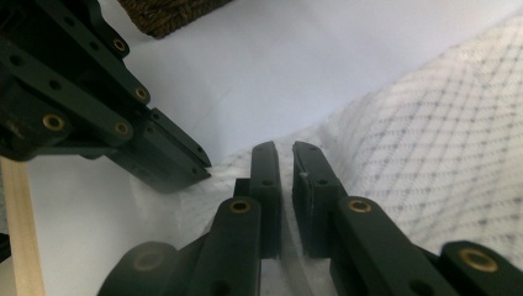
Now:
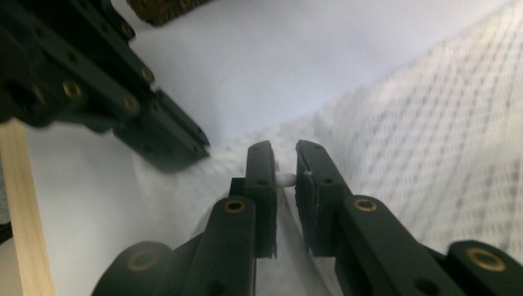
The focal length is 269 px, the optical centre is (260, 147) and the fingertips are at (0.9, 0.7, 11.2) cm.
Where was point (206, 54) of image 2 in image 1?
[208, 67]
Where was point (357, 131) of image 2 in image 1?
[362, 136]
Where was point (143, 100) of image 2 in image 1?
[137, 123]
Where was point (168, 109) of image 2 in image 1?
[165, 129]
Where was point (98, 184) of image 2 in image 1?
[95, 206]
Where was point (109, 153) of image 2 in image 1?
[106, 176]
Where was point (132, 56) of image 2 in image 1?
[125, 75]
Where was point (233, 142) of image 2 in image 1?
[236, 157]
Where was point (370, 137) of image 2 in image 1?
[377, 143]
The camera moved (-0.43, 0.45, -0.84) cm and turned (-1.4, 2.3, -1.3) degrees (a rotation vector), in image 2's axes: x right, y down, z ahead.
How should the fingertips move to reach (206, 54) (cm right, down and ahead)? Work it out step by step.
Same point in image 1: (208, 67)
Lens distortion: small
Without the rotation = (208, 67) rotated by (1.4, -2.3, 1.3) degrees = (198, 58)
Parallax in x = 198 − 206 = -8 px, too small to triangulate
Depth ≈ 18.0 cm
Right of the camera = (x − centre x) × depth / focal length = (206 − 260) × 18.0 / 269 = -3.6 cm
Down from the camera = (y − centre y) × depth / focal length = (54 − 147) × 18.0 / 269 = -6.2 cm
Offset = (right, down, depth) − fingertips = (-3.6, -6.2, 18.0) − (0.9, 0.7, 11.2) = (-4.5, -6.9, 6.8) cm
Between the fingers? no
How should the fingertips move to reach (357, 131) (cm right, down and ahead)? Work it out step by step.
Same point in image 1: (362, 136)
Lens distortion: small
Without the rotation = (362, 136) rotated by (1.4, -2.3, 1.3) degrees = (350, 132)
Parallax in x = 350 − 357 = -7 px, too small to triangulate
Depth ≈ 14.6 cm
Right of the camera = (x − centre x) × depth / focal length = (357 − 260) × 14.6 / 269 = 5.3 cm
Down from the camera = (y − centre y) × depth / focal length = (131 − 147) × 14.6 / 269 = -0.9 cm
Offset = (right, down, depth) − fingertips = (5.3, -0.9, 14.6) − (0.9, 0.7, 11.2) = (4.4, -1.6, 3.4) cm
Between the fingers? no
